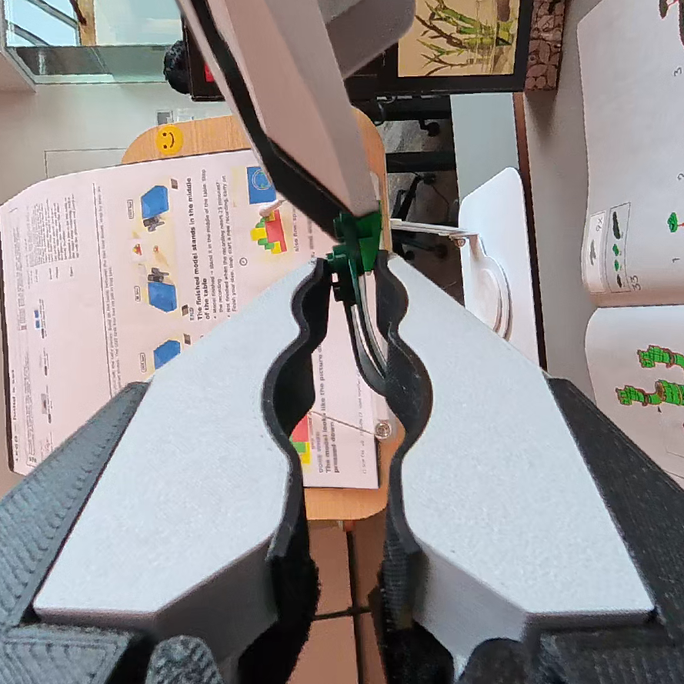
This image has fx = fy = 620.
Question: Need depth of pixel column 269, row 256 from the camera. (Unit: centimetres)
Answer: 51.3

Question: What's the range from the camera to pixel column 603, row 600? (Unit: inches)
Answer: 2.6

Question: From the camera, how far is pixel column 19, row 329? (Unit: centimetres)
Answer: 62.0

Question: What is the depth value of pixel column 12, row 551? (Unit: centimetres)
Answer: 7.2

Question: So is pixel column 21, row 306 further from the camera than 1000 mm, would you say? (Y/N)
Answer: N

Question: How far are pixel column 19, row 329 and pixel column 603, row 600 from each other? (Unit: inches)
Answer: 25.8

